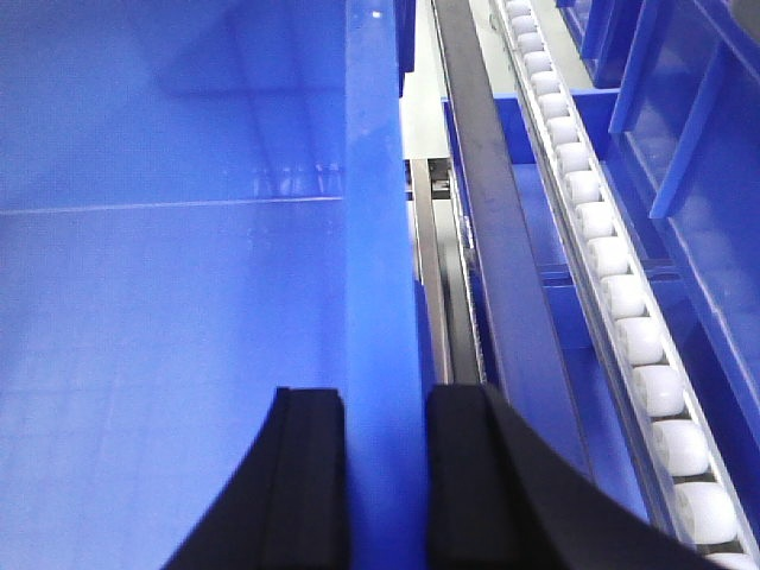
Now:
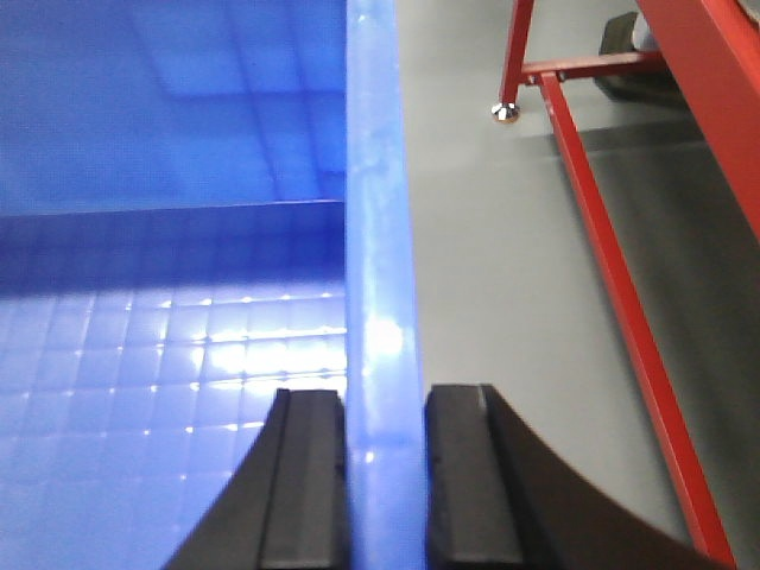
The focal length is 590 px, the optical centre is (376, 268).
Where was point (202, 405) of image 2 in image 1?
[196, 409]
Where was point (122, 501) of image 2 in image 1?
[114, 507]
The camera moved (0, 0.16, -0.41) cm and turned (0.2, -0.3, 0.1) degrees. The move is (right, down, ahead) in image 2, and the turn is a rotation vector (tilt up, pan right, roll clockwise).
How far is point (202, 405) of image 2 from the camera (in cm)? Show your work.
Same point in image 1: (196, 409)
Lens distortion: small
Corrected for the turn = (196, 409) rotated by (-0.2, 0.3, -0.1) degrees = (199, 411)
Parallax in y = 411 − 405 = 6 px, too small to triangulate
Depth ≈ 27.2 cm
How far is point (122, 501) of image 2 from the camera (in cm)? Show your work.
Same point in image 1: (114, 507)
Lens distortion: small
Corrected for the turn = (114, 507) rotated by (-0.2, 0.3, -0.1) degrees = (118, 509)
Parallax in y = 509 − 501 = 8 px, too small to triangulate
Depth ≈ 26.0 cm
